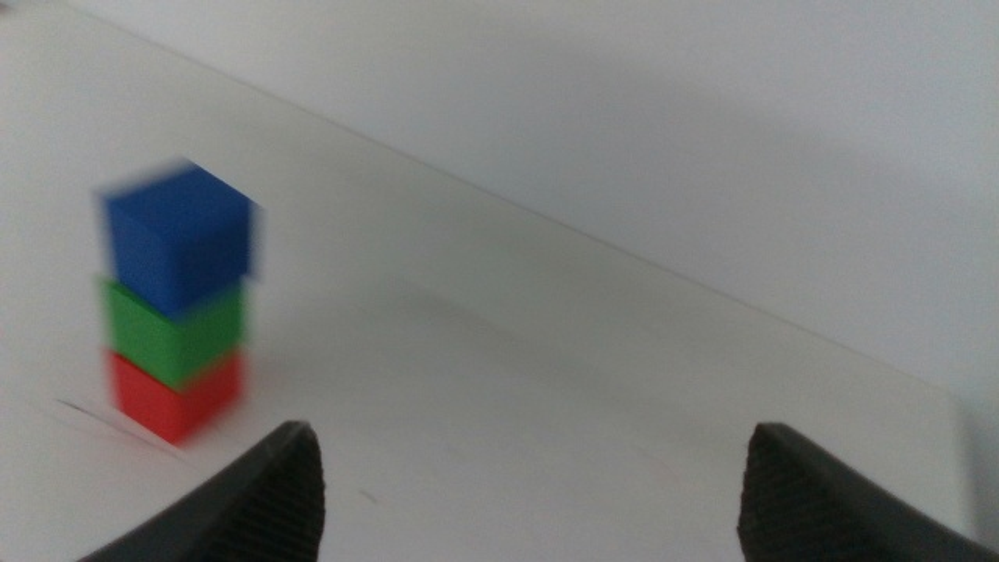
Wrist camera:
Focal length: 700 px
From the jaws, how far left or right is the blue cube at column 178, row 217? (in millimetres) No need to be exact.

left 162

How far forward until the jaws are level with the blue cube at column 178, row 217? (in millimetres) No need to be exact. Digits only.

229

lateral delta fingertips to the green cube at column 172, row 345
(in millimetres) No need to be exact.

left 176

